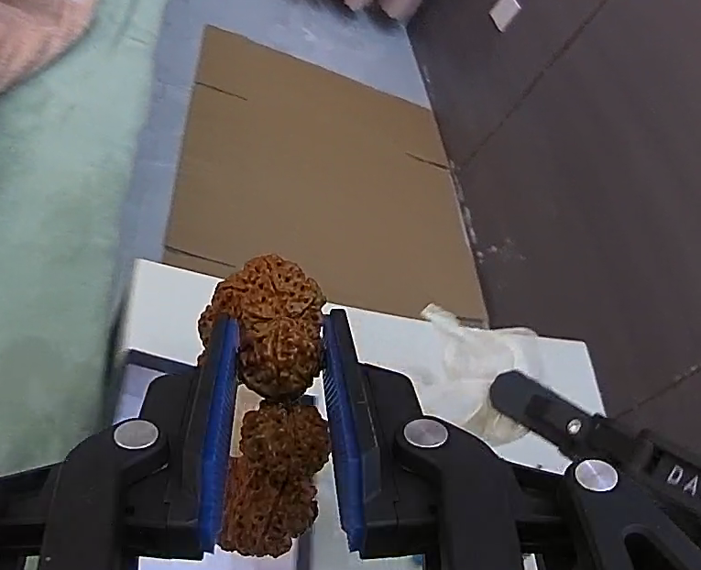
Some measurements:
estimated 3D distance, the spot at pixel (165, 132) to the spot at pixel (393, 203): 525 mm.
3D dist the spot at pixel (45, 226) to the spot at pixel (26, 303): 60 mm.
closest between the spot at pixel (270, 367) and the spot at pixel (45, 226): The spot at pixel (270, 367).
